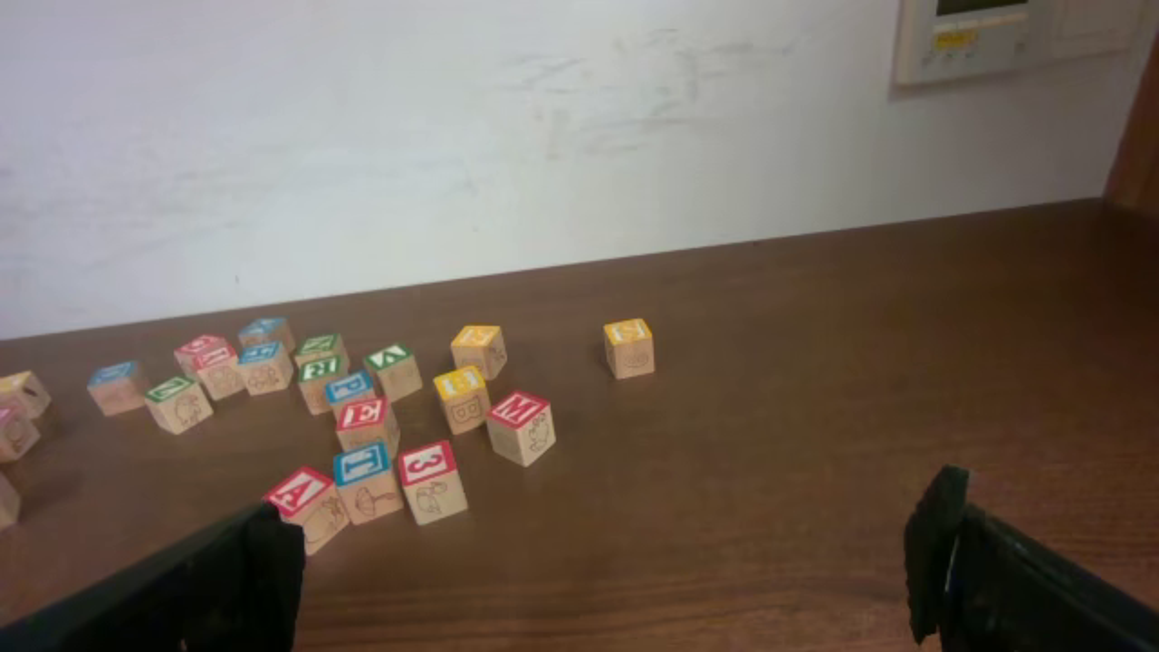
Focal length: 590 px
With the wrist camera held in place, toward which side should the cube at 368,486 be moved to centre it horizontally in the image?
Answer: right
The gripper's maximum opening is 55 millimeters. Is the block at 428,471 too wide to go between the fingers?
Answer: no
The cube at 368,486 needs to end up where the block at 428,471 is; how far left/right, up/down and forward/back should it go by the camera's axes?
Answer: right by 34 millimeters, up by 8 millimeters, back by 1 millimeter
